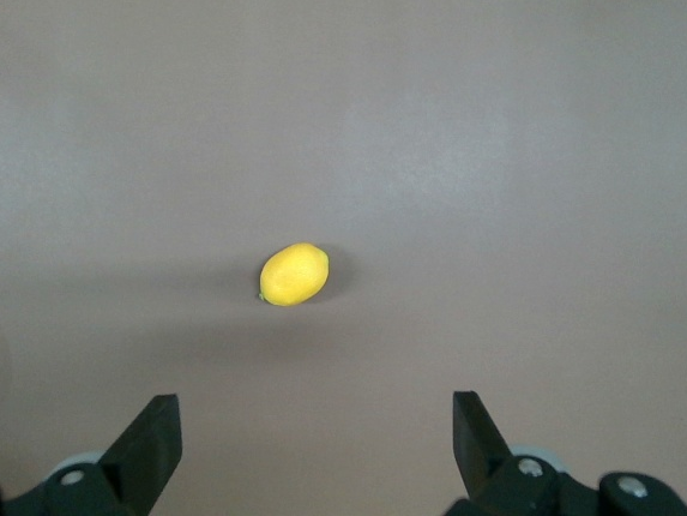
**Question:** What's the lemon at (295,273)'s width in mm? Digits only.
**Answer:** 75

